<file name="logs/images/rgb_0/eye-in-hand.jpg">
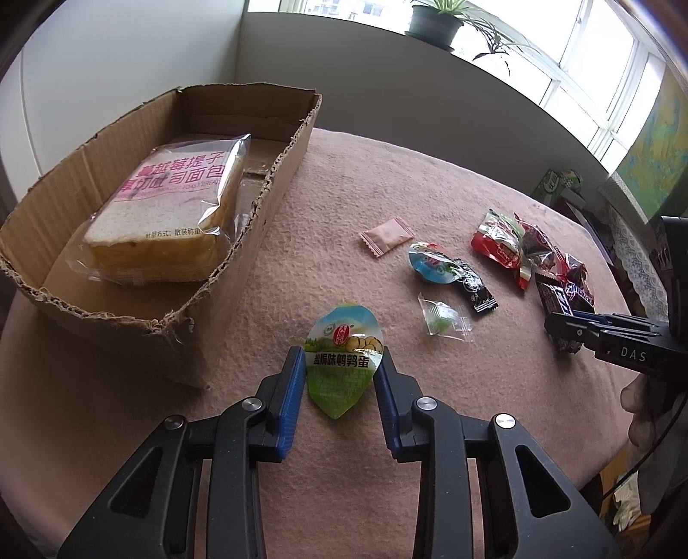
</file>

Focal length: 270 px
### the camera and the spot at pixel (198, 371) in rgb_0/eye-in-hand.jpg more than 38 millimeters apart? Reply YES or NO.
YES

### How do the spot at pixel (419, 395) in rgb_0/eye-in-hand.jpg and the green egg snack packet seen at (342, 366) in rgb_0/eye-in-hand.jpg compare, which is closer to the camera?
the spot at pixel (419, 395) in rgb_0/eye-in-hand.jpg

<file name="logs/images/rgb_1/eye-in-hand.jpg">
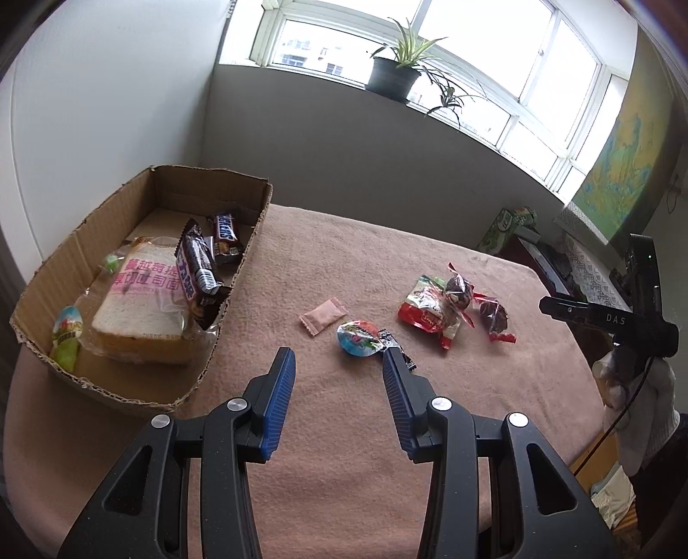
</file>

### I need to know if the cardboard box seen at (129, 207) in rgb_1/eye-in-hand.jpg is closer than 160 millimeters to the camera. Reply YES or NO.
NO

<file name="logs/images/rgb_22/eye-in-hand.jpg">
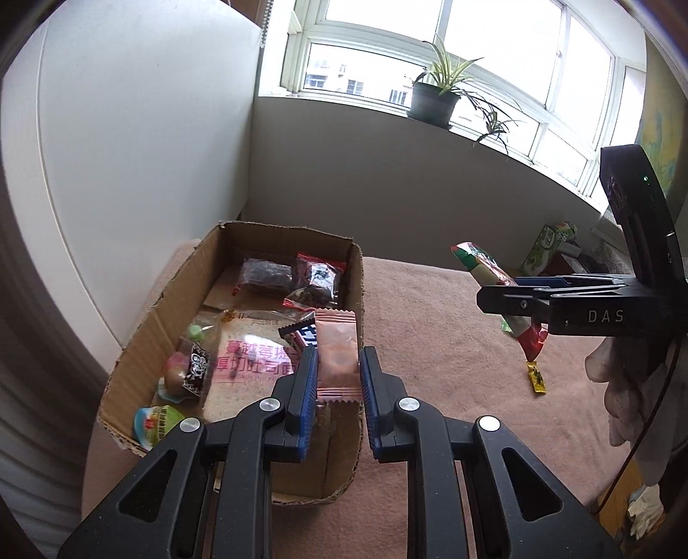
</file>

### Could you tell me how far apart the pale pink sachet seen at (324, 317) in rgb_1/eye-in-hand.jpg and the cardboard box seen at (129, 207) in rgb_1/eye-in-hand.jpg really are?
about 254 millimeters

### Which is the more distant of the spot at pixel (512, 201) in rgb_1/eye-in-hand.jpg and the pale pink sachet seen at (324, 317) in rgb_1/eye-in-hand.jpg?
the spot at pixel (512, 201) in rgb_1/eye-in-hand.jpg

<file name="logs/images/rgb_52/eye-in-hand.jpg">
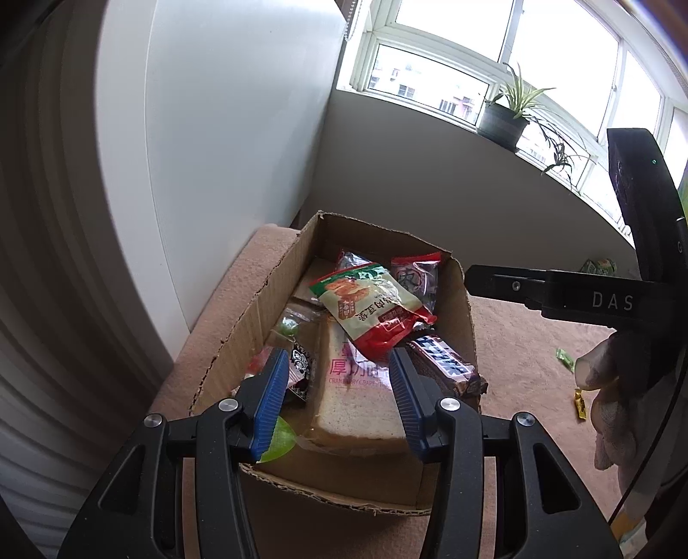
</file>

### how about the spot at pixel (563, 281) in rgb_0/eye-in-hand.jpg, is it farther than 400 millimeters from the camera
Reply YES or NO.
NO

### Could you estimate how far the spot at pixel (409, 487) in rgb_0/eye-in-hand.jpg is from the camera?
about 95 millimeters

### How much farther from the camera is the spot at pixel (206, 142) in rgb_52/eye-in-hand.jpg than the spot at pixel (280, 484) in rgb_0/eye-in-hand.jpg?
83 millimeters

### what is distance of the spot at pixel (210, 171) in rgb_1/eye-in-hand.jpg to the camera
about 266 millimeters

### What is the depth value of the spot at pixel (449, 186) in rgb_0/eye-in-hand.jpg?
about 278 millimeters

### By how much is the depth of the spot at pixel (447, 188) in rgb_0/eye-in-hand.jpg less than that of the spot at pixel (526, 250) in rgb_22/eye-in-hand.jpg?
645 millimeters

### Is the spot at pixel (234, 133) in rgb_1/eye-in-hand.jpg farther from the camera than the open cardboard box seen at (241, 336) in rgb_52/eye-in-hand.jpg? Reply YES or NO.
YES

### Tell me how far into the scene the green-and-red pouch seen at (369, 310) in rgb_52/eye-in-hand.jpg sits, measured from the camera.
about 212 millimeters

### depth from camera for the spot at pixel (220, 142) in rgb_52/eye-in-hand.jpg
about 191 millimeters

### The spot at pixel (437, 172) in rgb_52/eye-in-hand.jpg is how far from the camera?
about 669 millimeters

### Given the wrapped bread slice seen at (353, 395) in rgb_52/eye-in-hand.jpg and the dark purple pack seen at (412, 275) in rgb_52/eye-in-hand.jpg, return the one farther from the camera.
the dark purple pack

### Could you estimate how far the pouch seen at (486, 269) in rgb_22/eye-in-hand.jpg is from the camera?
about 163 millimeters

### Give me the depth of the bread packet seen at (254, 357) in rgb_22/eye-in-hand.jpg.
about 190 millimeters

